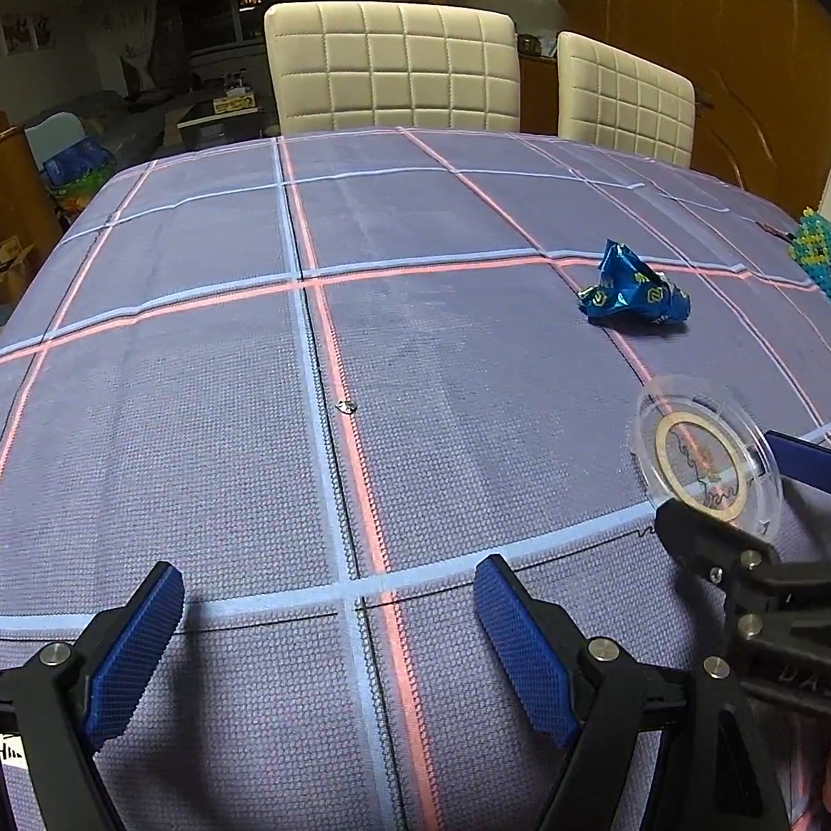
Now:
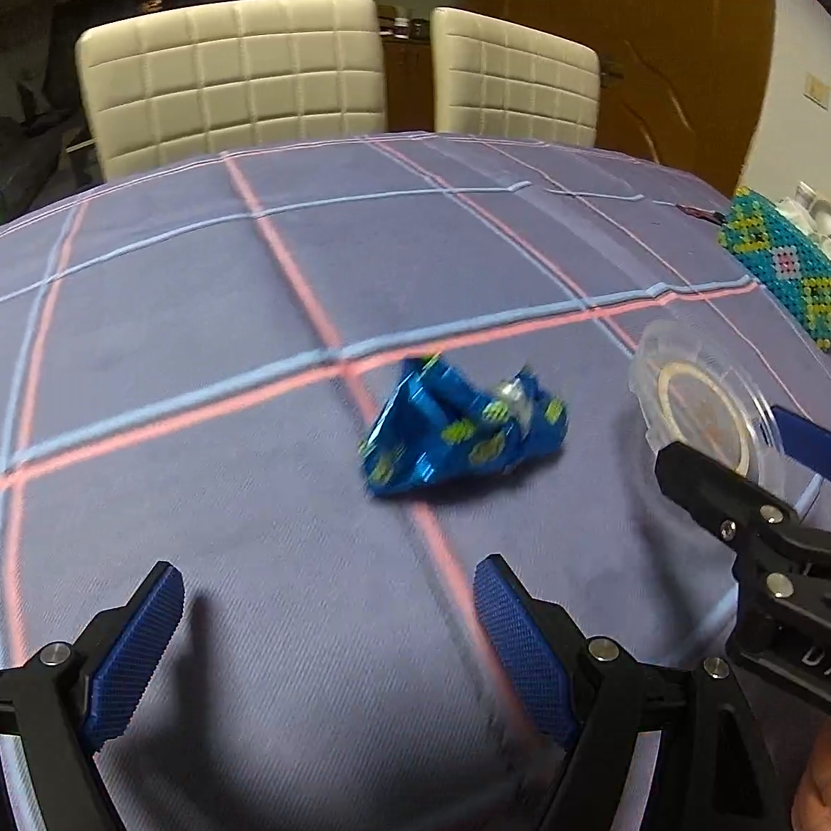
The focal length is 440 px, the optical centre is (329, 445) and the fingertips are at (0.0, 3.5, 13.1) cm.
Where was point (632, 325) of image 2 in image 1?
[721, 285]
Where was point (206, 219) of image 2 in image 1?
[413, 166]
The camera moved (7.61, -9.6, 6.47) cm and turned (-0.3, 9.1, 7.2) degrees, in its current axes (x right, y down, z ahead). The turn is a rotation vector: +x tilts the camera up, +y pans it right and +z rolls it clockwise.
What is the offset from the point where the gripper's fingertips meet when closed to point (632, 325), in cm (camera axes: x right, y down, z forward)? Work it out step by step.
Match in image 1: (721, 285)
Lens distortion: too large to triangulate
Depth by eye ~ 20.5 cm
Right of the camera ~ 17.7 cm
Down from the camera ~ -7.0 cm
Offset = (right, down, depth) - fingertips = (17.7, -7.0, 20.5) - (0.0, 3.5, 13.1) = (17.7, -10.5, 7.4) cm
If I closed now, would that point be between the fingertips? no
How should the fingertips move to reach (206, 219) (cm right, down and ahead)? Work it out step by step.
Match in image 1: (413, 166)
Lens distortion: too large to triangulate
Depth by eye ~ 27.3 cm
Right of the camera ~ -8.7 cm
Down from the camera ~ -16.0 cm
Offset = (right, down, depth) - fingertips = (-8.7, -16.0, 27.3) - (0.0, 3.5, 13.1) = (-8.7, -19.5, 14.2) cm
If I closed now, would that point be between the fingertips? no
